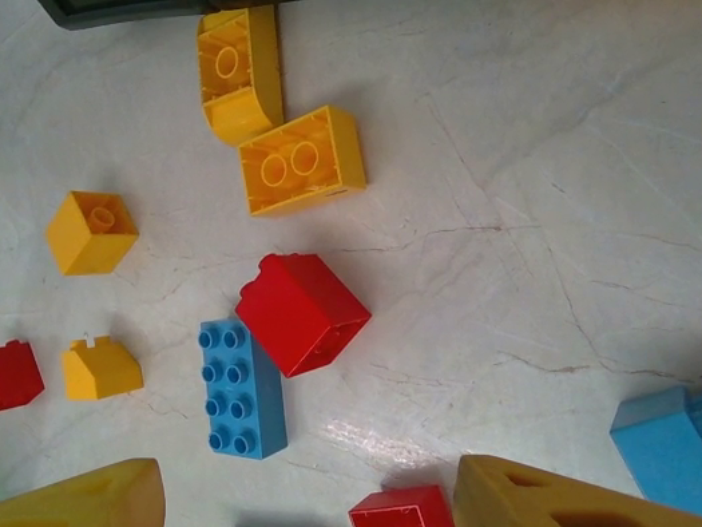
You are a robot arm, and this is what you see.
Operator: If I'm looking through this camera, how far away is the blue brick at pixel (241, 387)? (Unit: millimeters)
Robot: I'd say 240 millimeters.
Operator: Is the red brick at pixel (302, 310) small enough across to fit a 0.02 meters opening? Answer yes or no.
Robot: no
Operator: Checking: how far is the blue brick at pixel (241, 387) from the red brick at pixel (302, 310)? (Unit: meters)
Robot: approx 0.060 meters
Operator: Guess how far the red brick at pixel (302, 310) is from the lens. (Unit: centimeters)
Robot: I'd say 20.1 centimeters.
